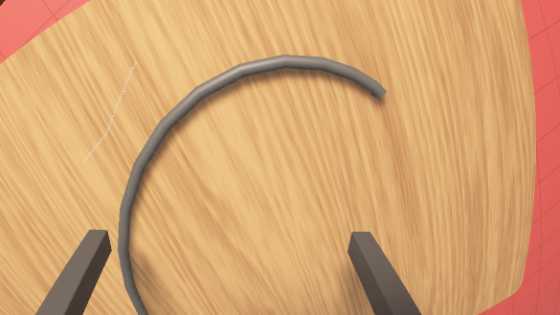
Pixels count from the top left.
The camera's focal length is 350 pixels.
(1) Point (x=99, y=71) — how far ahead of the fingertips along the approach axis?
Solution: About 25 millimetres.
(2) how far should the hand go to the side and up or down to be in front of point (x=473, y=302)
Solution: 163 millimetres right and 76 millimetres down should do it.
(3) Would the hand remain short of point (x=473, y=302) following a 60 millimetres forward move along its axis? Reply YES or NO.
Solution: NO
(4) What would it take, sideways and vertically, for the arm to point at point (x=99, y=71)?
Solution: Adjust 49 millimetres left and 59 millimetres up.
